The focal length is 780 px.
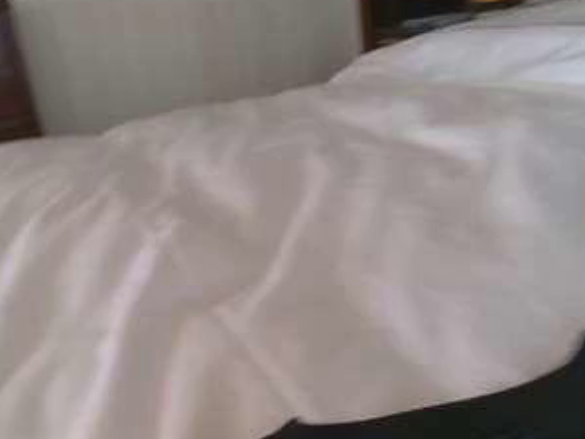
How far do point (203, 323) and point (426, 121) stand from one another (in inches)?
22.60

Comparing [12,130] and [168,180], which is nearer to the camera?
[168,180]

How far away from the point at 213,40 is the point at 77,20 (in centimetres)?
59.0

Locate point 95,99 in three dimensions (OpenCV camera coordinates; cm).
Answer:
(-83.7, -50.6, 330.6)

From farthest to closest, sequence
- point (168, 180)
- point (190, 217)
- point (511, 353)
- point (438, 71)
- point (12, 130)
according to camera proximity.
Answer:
point (12, 130) > point (438, 71) > point (168, 180) > point (190, 217) > point (511, 353)

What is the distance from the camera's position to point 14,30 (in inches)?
104.80

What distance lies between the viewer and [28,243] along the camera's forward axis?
2.488ft

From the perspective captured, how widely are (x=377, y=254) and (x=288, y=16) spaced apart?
3.10 metres

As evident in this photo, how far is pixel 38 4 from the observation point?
3135 mm

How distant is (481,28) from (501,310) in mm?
955

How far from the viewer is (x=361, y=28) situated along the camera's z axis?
12.081 feet

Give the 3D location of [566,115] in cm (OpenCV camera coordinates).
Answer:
(30.6, -11.5, 90.9)

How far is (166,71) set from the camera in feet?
11.18

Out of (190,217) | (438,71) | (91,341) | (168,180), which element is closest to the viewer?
(91,341)

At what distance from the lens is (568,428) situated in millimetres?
373

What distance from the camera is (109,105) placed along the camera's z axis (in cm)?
333.7

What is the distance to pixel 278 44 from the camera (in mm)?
3588

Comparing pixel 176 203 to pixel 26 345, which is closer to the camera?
pixel 26 345

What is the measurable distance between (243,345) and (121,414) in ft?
0.30

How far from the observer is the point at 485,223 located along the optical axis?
64.7 cm

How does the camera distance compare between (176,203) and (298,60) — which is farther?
(298,60)

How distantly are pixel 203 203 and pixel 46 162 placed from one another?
38.4 cm

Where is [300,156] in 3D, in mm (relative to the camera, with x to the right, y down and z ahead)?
(8, -75, 961)
